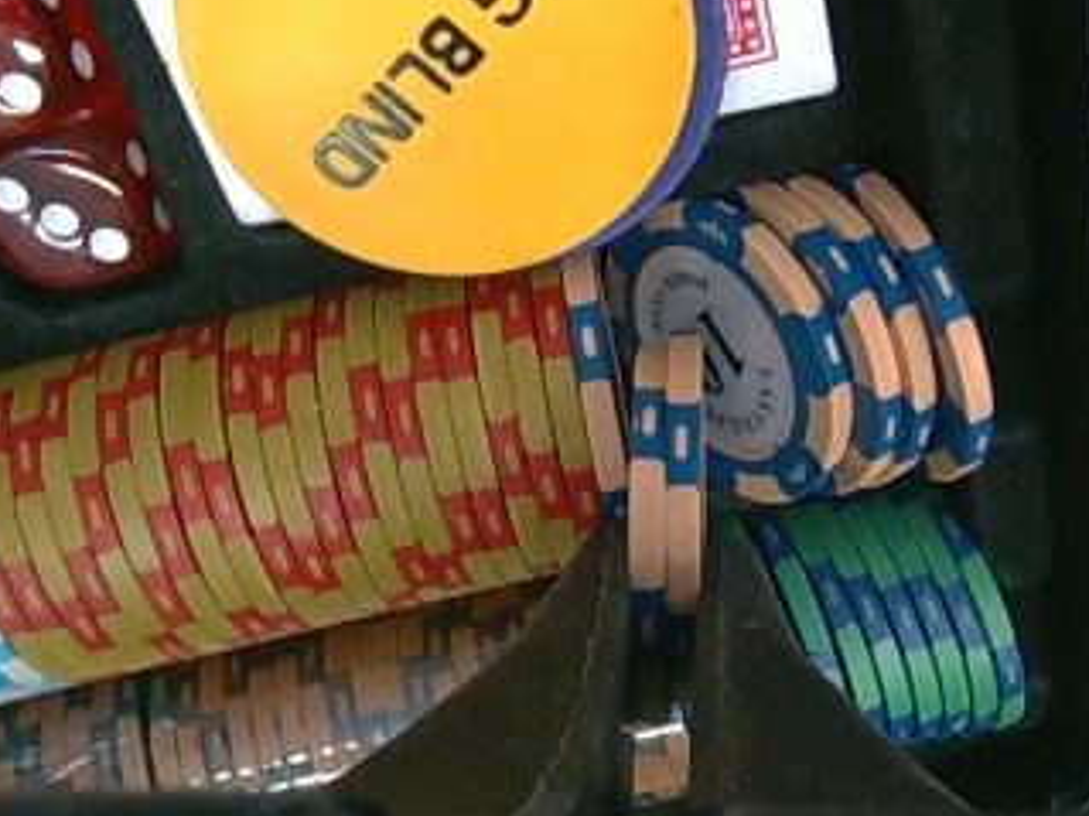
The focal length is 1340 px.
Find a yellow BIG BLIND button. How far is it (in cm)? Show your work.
Location: (438, 42)
Edge pixels: (179, 23), (694, 23)
Apparent span = 694 - 179 = 515 px
True span ≈ 4.7 cm
Distance = focal length * true span / apparent span = 1340 * 4.7 / 515 = 12.2 cm
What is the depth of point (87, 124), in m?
0.14
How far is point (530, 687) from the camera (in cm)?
9.8
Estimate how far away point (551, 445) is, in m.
0.14
